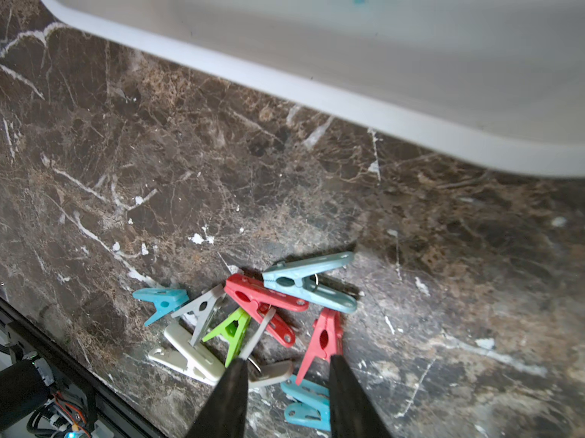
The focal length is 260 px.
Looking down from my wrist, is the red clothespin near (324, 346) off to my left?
no

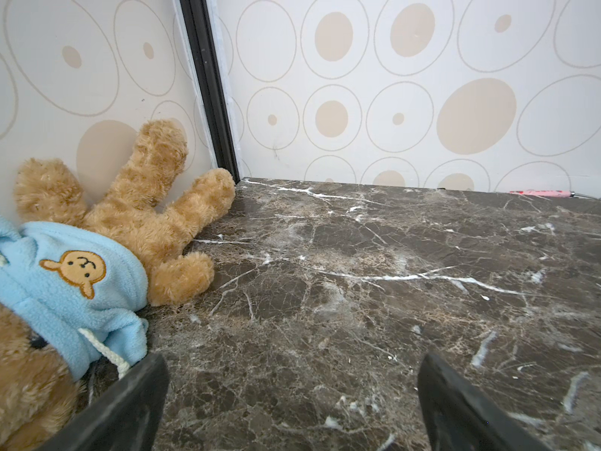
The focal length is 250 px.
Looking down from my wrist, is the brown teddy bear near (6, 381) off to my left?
yes

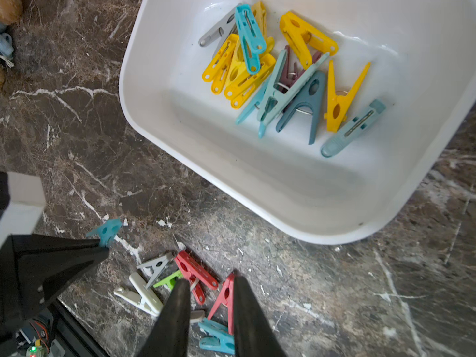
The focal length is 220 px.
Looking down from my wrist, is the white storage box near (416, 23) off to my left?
no

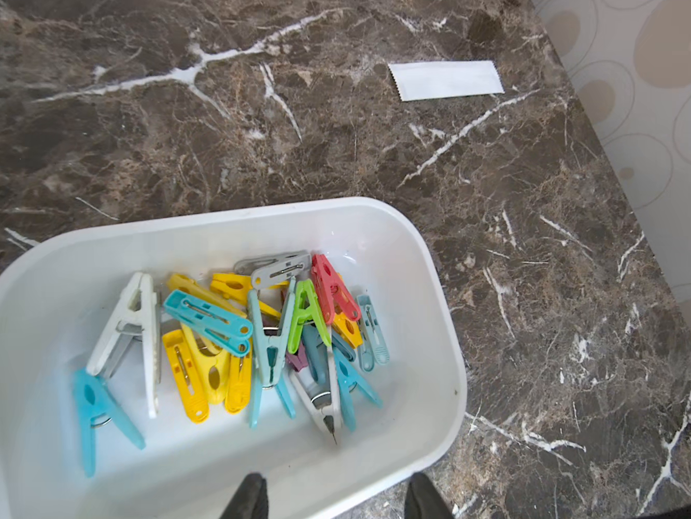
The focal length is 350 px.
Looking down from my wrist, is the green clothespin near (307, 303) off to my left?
yes

